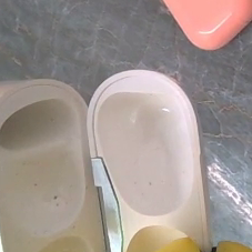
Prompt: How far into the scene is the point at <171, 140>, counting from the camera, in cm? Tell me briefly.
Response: The camera is separated from the point at <171, 140> by 8.4 cm.

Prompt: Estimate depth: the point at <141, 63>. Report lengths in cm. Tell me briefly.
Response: The range from the camera to the point at <141, 63> is 26.5 cm.

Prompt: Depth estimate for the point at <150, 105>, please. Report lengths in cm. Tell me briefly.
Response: The point at <150, 105> lies at roughly 8.4 cm from the camera.

